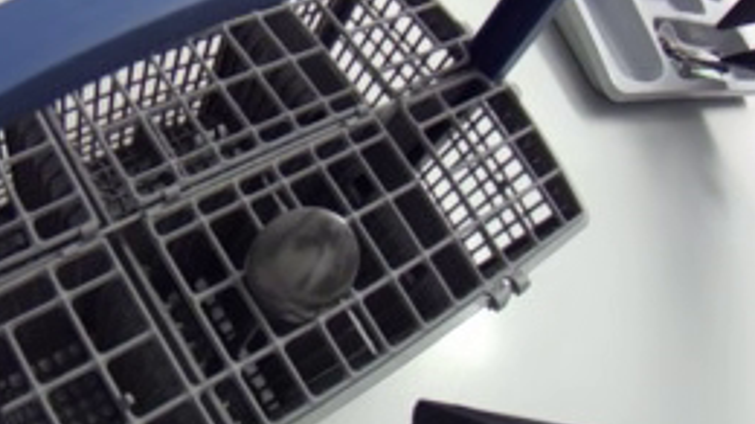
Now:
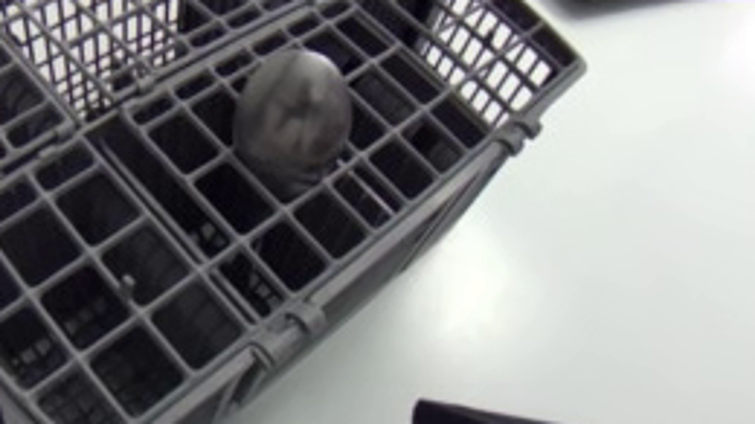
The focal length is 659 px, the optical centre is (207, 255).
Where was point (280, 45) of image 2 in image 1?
[305, 166]
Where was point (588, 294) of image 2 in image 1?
[544, 400]
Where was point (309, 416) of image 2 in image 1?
out of view
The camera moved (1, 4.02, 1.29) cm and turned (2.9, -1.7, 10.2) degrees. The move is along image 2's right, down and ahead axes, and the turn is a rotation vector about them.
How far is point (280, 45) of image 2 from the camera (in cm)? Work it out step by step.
Match in image 1: (305, 166)
Lens distortion: too large to triangulate
Depth: about 19.3 cm
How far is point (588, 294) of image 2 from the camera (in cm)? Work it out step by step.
Match in image 1: (544, 400)
Lens distortion: too large to triangulate
Depth: about 29.8 cm
